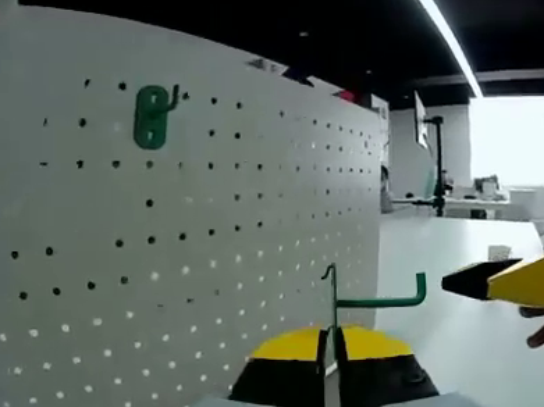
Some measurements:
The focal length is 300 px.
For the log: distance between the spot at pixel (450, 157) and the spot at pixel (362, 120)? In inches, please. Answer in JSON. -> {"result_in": 206.8}
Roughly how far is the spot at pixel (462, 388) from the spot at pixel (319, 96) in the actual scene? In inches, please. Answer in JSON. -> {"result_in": 16.3}
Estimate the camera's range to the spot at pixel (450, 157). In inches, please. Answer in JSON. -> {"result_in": 180.3}
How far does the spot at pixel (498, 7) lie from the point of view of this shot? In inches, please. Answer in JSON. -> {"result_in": 77.0}
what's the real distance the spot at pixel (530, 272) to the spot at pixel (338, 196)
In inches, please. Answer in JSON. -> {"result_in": 10.8}
